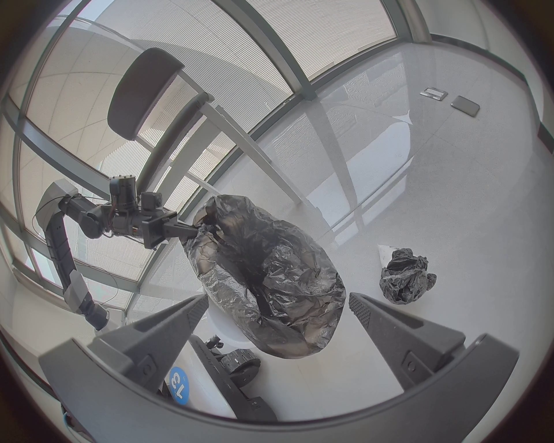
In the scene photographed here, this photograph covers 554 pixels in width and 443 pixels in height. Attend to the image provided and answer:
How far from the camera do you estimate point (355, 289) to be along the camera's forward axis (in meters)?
0.289
